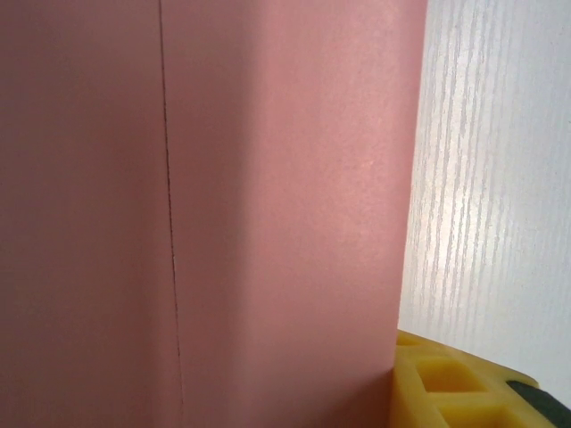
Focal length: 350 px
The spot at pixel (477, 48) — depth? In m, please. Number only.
0.147

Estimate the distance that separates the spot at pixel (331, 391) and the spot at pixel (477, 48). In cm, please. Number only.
15.1

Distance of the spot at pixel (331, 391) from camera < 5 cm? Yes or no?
No.

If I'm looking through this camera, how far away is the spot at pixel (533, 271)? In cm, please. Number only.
16.5

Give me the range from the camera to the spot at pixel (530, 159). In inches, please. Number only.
6.1

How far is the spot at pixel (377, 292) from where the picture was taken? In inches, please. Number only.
2.5

